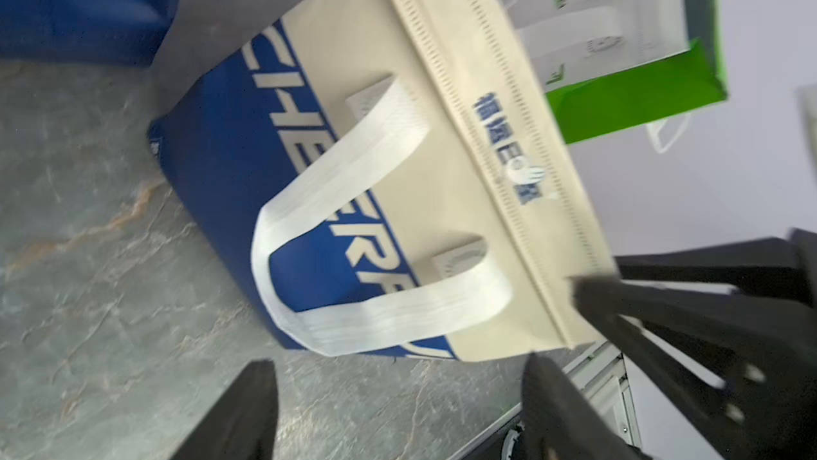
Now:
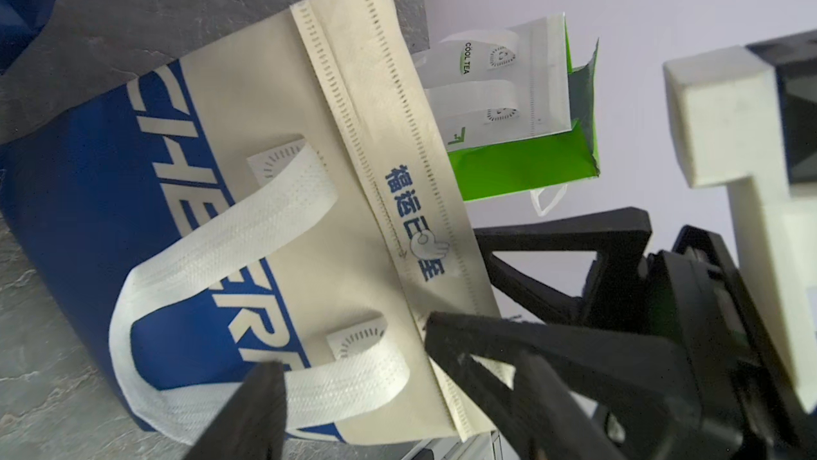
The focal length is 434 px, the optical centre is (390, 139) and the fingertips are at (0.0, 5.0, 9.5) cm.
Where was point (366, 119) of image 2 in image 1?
[450, 50]
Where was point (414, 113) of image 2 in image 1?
[497, 38]
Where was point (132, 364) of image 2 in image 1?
[273, 290]
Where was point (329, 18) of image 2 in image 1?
out of view
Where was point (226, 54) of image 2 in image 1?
[319, 5]
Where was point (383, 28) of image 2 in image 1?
out of view
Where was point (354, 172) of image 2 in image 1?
[443, 103]
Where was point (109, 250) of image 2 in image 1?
[244, 194]
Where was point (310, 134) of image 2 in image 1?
[398, 71]
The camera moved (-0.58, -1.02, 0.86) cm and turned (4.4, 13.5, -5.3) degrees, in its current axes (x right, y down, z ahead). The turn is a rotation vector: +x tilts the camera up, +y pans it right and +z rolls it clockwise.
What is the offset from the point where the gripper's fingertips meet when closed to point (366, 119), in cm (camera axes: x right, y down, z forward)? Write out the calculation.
Match in image 1: (450, 50)
Lens distortion: small, but non-square pixels can throw off triangulation
Depth ≈ 15.0 cm
Right of the camera = (x - centre x) × depth / focal length = (366 - 390) × 15.0 / 434 = -0.8 cm
Down from the camera = (y - centre y) × depth / focal length = (119 - 139) × 15.0 / 434 = -0.7 cm
Offset = (right, down, depth) - fingertips = (-0.8, -0.7, 15.0) - (0.0, 5.0, 9.5) = (-0.8, -5.7, 5.5) cm
Between the fingers? no
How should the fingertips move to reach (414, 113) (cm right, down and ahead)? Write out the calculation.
Match in image 1: (497, 38)
Lens distortion: small, but non-square pixels can throw off triangulation
Depth ≈ 15.0 cm
Right of the camera = (x - centre x) × depth / focal length = (414 - 390) × 15.0 / 434 = 0.8 cm
Down from the camera = (y - centre y) × depth / focal length = (113 - 139) × 15.0 / 434 = -0.9 cm
Offset = (right, down, depth) - fingertips = (0.8, -0.9, 15.0) - (0.0, 5.0, 9.5) = (0.8, -5.9, 5.5) cm
Between the fingers? no
